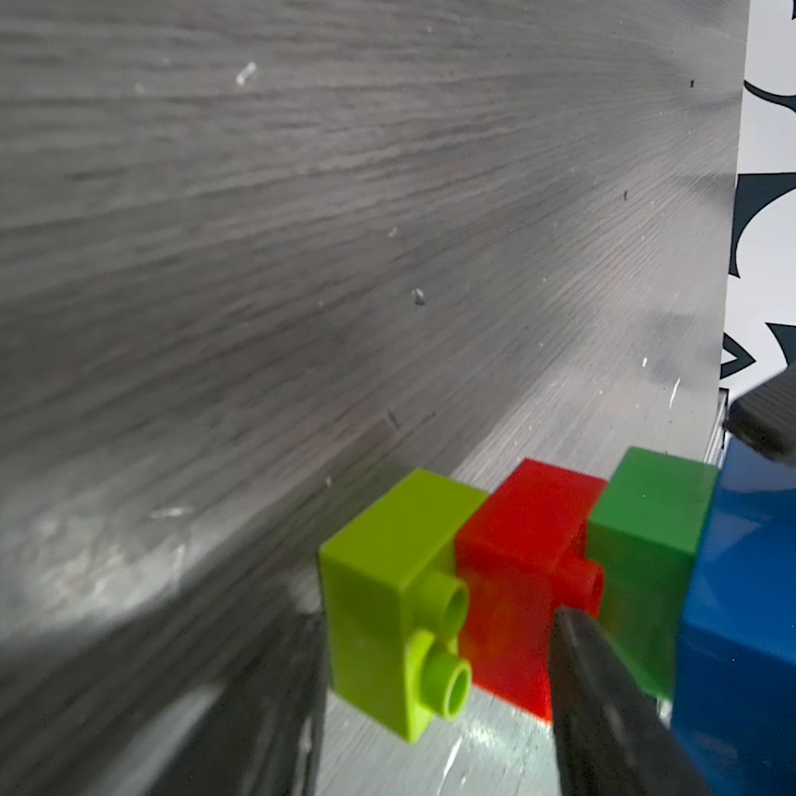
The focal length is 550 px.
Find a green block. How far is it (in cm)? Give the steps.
Location: (387, 566)
Edges: (324, 598), (466, 610)
Apparent size = sqrt((466 - 324)^2 + (610 - 598)^2) = 143 px
Actual size ≈ 2.5 cm
Depth = focal length * actual size / apparent size = 550 * 2.5 / 143 = 9.6 cm
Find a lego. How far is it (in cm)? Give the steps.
Location: (524, 569)
Edges: (456, 567), (599, 607)
Apparent size = sqrt((599 - 456)^2 + (607 - 567)^2) = 148 px
Actual size ≈ 2.4 cm
Depth = focal length * actual size / apparent size = 550 * 2.4 / 148 = 8.9 cm
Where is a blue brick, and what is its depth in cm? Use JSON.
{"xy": [761, 699], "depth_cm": 7.6}
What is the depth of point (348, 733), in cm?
11.3
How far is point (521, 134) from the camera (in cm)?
14.4
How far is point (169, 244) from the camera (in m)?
0.068
